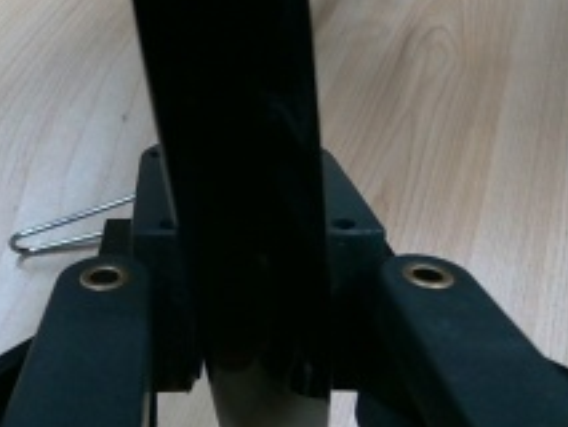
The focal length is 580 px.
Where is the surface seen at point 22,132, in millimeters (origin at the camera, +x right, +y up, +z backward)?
(-111, 35, -231)

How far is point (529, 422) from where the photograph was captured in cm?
5.8

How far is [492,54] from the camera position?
310 millimetres

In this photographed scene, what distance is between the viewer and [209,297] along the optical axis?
0.241ft

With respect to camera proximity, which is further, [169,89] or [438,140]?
[438,140]

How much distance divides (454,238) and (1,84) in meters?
0.20

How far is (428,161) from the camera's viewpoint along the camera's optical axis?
264mm

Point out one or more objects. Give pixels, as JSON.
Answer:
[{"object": "small bent wire clip", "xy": [60, 230]}]

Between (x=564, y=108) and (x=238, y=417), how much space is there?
0.874 ft

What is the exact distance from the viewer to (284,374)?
0.266ft

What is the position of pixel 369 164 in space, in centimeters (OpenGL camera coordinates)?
(3.5, 2.1, -25.7)

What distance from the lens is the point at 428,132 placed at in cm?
27.3

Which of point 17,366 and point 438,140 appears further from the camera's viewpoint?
point 438,140

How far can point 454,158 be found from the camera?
10.54 inches

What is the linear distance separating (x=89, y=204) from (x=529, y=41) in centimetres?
24.2

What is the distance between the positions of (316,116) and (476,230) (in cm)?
19.5

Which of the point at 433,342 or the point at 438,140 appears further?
the point at 438,140

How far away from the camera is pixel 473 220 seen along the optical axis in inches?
9.87
